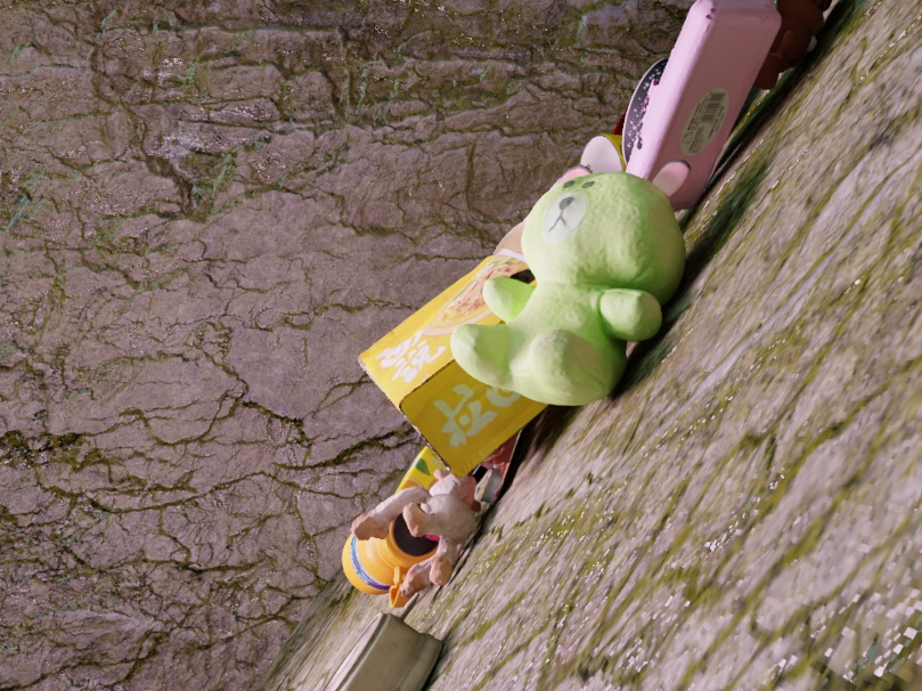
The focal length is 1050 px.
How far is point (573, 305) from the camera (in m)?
0.662
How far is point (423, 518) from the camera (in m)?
0.810
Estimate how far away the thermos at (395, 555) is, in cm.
97.8
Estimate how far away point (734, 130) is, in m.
0.993
